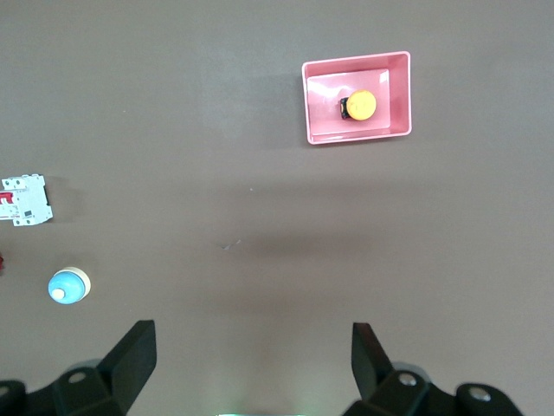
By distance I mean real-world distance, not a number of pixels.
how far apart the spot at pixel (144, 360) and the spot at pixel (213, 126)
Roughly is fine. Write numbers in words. forty-five centimetres
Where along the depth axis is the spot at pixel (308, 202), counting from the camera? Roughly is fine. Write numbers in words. fifty-six centimetres
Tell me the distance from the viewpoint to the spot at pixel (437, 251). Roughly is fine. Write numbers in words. fifty-eight centimetres
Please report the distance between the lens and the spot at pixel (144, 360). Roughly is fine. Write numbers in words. fourteen centimetres
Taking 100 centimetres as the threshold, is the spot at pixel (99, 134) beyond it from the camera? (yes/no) no
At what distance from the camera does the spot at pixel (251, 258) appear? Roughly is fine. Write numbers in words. fifty-nine centimetres
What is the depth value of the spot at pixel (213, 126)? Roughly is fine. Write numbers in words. fifty-four centimetres
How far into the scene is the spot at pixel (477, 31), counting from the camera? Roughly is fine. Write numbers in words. forty-nine centimetres
